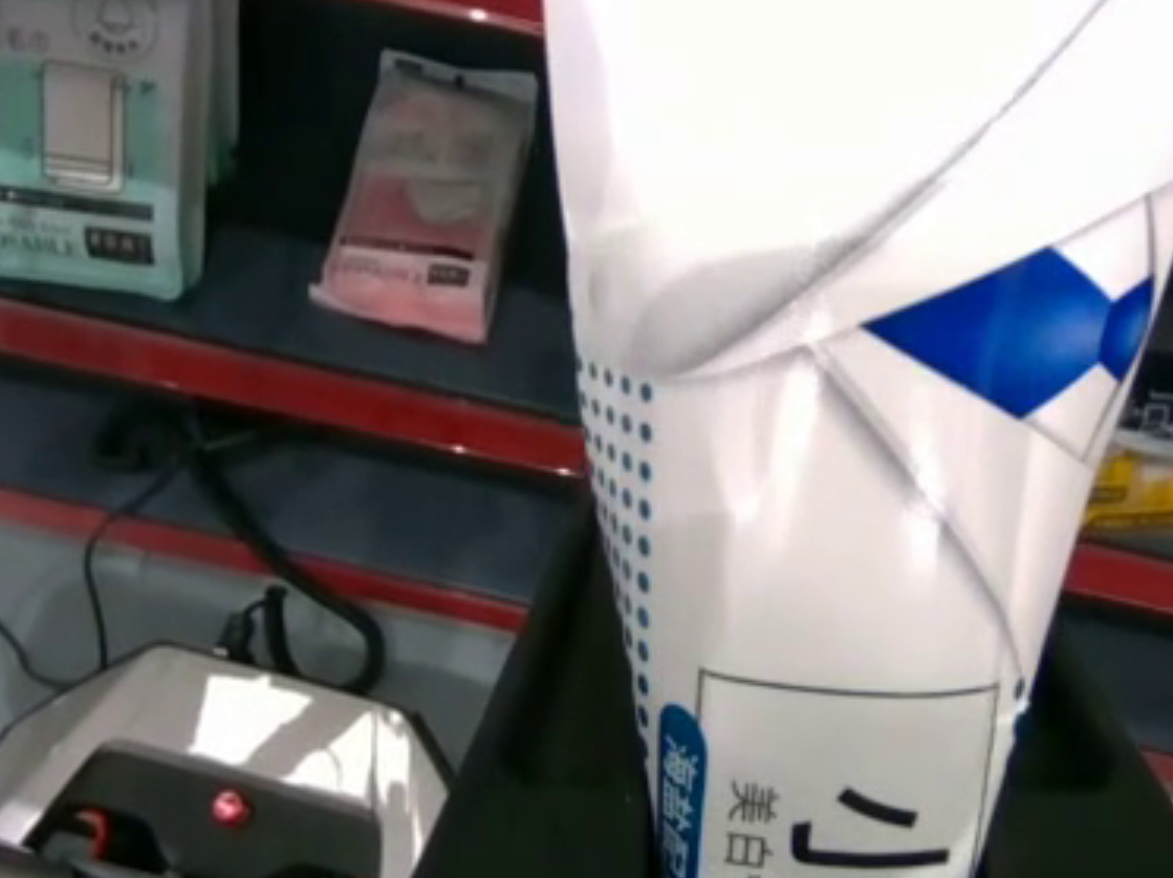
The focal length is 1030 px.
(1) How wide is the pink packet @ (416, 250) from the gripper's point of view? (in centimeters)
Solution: Approximately 11.4 cm.
